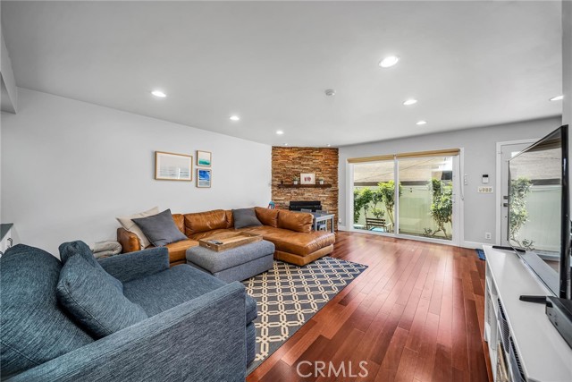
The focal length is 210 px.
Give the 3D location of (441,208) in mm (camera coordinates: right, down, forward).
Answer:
(3259, 376, 4379)

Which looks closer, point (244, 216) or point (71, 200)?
point (71, 200)

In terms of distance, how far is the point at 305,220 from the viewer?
3672 millimetres

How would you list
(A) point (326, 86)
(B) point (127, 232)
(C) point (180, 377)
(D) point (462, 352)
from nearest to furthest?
(C) point (180, 377)
(D) point (462, 352)
(A) point (326, 86)
(B) point (127, 232)

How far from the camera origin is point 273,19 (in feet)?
4.59

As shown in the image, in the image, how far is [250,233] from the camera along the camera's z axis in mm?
3254

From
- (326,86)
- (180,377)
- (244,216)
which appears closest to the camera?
(180,377)

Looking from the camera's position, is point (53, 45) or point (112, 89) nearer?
point (53, 45)

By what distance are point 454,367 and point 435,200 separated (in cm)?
376

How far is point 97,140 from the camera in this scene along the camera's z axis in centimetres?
287

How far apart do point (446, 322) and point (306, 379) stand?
1.41 m

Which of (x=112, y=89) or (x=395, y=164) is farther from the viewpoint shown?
(x=395, y=164)

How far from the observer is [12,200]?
7.71ft

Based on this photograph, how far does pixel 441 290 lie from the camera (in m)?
2.43

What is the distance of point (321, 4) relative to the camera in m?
1.28

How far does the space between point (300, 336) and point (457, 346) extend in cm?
119

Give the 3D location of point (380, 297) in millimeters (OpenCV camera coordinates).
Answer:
(1030, 1162, 2277)

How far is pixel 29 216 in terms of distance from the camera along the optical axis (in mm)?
2434

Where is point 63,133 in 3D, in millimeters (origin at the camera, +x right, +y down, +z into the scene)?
(-2799, -718, 2615)

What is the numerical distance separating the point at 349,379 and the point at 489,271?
4.27ft

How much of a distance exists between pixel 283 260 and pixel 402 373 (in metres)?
2.05

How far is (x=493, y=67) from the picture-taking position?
1.91 metres

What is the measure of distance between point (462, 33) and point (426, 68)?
43 cm
